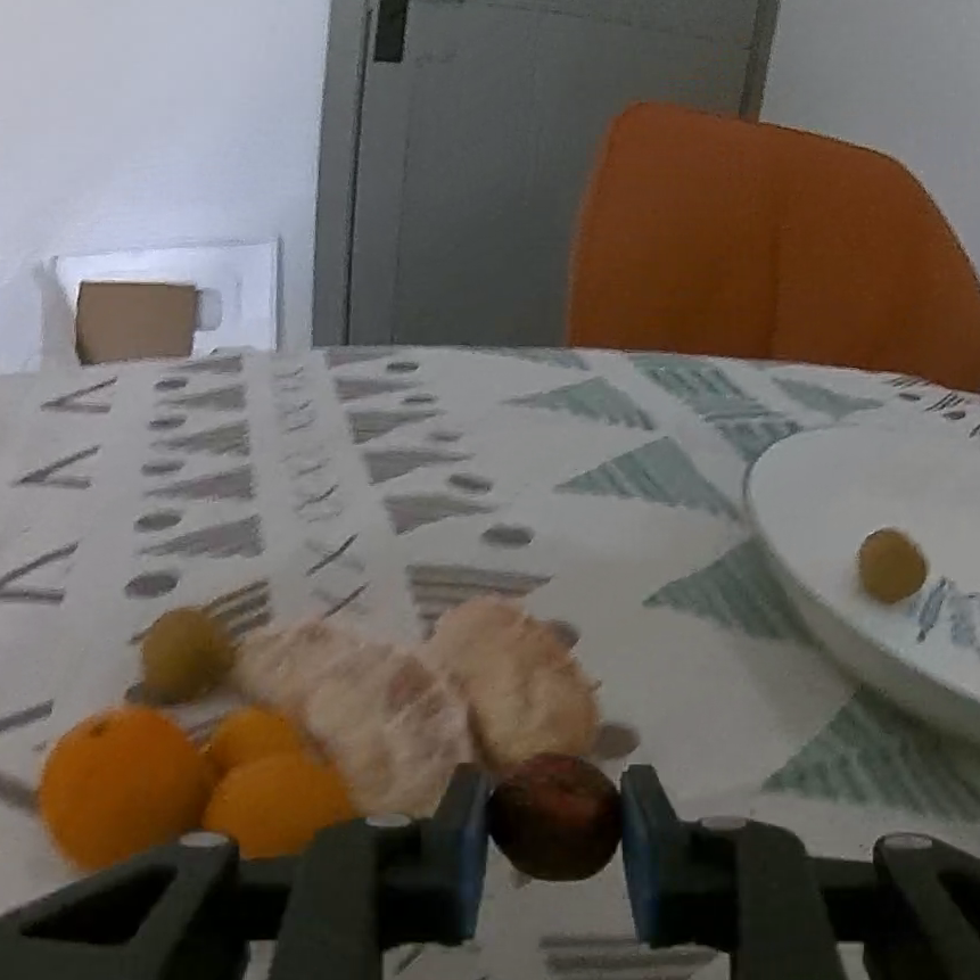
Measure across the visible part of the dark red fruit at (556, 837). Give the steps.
Real span ≈ 2.1 cm
Edge pixels: (556, 756), (556, 881)
Span in pixels = 881 − 756 = 125 px
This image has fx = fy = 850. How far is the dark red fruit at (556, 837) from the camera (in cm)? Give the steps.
Depth = focal length × real span / span in pixels = 850 × 2.1 / 125 = 14.3 cm
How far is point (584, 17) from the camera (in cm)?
135.8
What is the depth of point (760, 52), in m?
1.472
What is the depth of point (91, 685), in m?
0.220
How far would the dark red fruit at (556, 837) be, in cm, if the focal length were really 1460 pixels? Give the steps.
Depth = focal length × real span / span in pixels = 1460 × 2.1 / 125 = 24.5 cm
